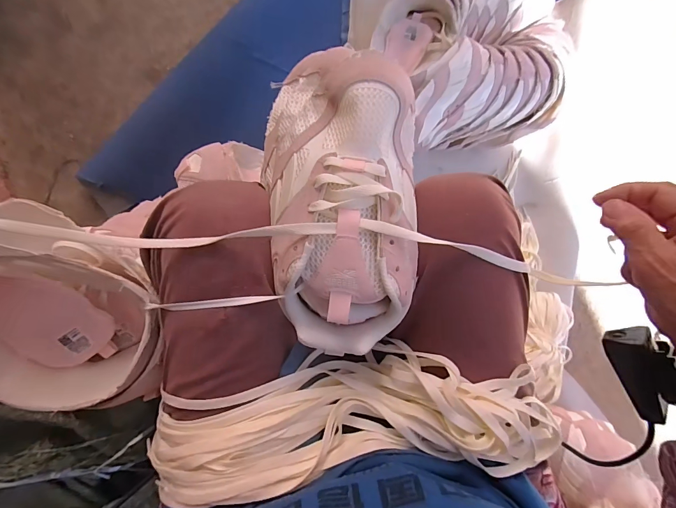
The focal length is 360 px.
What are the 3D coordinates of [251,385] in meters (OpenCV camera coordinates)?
(-0.071, 0.108, 0.295)

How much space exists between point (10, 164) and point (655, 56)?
4.997 feet

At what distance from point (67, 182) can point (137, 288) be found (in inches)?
19.94

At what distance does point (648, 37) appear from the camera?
944 mm

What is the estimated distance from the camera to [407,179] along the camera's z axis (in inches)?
10.87

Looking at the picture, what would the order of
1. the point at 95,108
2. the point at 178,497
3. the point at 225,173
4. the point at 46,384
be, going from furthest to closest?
the point at 95,108 > the point at 225,173 > the point at 46,384 > the point at 178,497

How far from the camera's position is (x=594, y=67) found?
1.033 m

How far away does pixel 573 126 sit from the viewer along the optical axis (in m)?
1.090

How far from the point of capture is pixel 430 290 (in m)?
0.283

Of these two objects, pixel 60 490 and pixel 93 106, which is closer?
pixel 60 490

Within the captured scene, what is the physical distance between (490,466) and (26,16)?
3.354 ft

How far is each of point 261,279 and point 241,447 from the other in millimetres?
129

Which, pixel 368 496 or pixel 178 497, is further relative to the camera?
pixel 178 497

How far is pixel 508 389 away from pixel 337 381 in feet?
0.465

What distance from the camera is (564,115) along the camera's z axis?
1.095 m

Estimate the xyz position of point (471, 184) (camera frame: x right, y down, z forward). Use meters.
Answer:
(0.106, -0.055, 0.282)

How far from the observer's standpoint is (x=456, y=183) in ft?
0.927

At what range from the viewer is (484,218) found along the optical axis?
0.272 metres

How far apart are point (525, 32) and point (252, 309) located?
0.752 meters

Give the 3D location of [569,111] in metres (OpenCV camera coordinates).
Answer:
(0.702, -0.431, 1.080)

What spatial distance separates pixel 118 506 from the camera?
0.562 metres

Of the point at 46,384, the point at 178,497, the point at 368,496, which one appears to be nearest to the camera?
the point at 368,496

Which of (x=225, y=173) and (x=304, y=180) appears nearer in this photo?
(x=304, y=180)
